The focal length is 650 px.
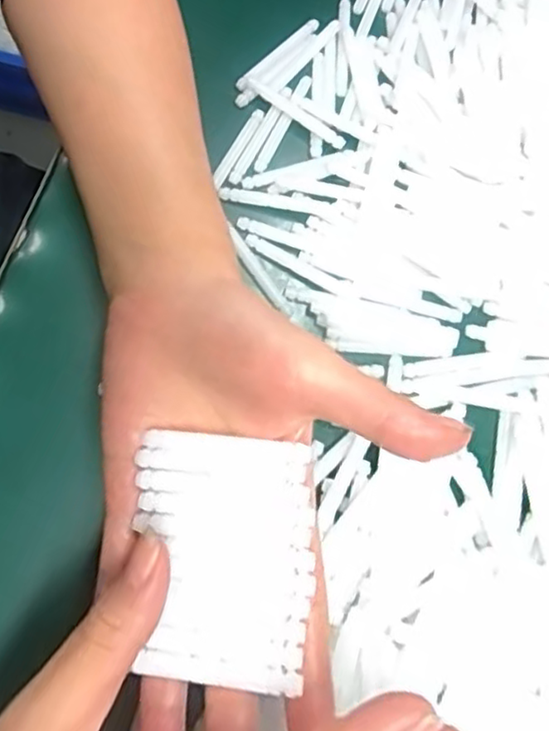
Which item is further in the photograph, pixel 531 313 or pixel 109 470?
pixel 531 313

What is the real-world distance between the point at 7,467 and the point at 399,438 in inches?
6.54

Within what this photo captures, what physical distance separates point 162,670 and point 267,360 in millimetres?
97

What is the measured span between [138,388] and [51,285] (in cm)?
8.6

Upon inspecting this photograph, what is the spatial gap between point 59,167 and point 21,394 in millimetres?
102

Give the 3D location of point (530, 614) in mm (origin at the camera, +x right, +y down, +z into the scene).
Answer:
(98, 86, 294)

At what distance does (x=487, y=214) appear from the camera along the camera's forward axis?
0.30 meters

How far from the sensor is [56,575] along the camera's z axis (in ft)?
0.95

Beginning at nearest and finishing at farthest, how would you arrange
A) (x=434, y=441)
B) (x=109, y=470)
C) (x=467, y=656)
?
(x=434, y=441), (x=109, y=470), (x=467, y=656)

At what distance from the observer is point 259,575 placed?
0.770 ft

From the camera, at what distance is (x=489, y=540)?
0.30m

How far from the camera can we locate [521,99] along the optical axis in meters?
0.30

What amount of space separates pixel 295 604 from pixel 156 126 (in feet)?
0.56

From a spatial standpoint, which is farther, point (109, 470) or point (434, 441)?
point (109, 470)

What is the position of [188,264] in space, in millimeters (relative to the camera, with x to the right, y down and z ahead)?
(-32, -40, 239)

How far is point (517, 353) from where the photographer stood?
0.30 metres

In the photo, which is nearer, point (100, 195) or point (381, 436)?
point (381, 436)

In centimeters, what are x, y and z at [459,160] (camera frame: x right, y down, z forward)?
(9.0, -10.1, 30.0)

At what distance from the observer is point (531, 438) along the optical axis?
302 mm

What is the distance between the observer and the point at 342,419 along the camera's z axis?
221 mm

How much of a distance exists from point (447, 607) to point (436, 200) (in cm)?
16.6

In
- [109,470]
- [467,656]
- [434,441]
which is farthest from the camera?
[467,656]

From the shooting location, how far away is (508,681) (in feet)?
0.95
